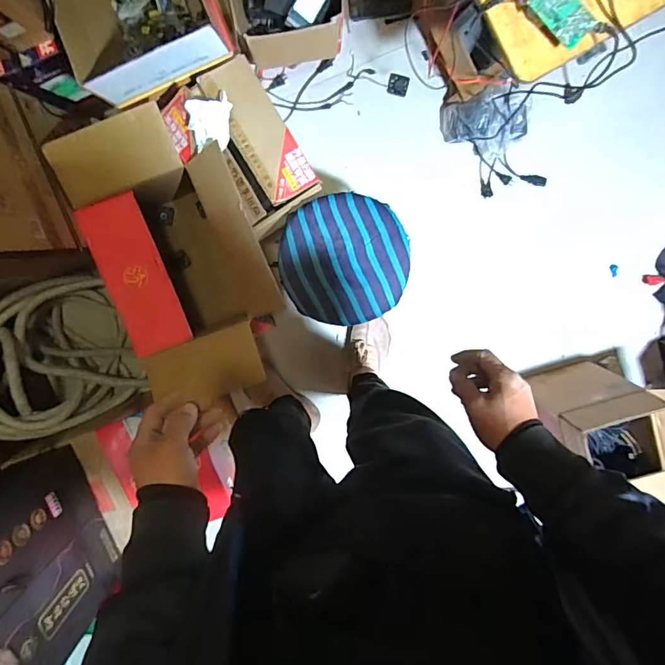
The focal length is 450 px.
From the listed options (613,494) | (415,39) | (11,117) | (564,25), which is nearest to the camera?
(613,494)

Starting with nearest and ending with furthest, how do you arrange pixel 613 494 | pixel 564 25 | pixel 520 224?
pixel 613 494, pixel 564 25, pixel 520 224

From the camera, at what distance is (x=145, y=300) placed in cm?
106.0

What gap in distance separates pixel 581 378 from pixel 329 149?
0.916 meters

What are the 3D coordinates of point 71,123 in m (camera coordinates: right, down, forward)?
(-0.647, -0.521, 1.081)

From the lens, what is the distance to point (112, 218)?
1016mm

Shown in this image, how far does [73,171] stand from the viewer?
0.988 meters

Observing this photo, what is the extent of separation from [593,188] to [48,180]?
134.1 cm

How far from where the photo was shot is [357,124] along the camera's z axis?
1204 millimetres

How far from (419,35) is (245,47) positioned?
429 millimetres

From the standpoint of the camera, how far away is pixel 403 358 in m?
1.291

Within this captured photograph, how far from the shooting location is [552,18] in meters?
0.631

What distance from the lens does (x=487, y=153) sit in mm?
1141

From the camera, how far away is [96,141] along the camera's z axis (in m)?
0.968

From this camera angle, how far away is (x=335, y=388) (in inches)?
55.17

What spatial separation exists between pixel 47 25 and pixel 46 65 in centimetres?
9.6

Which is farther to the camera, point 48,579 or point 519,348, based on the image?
point 519,348

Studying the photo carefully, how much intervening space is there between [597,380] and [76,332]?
1.441 meters

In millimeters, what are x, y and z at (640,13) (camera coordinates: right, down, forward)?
(458, -478, 659)

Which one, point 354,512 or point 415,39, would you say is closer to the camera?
point 354,512

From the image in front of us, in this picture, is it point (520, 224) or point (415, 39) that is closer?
point (415, 39)

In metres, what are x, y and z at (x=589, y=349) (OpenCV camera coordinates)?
(0.737, 0.043, 1.320)

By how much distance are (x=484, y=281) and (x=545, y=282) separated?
17.2 centimetres
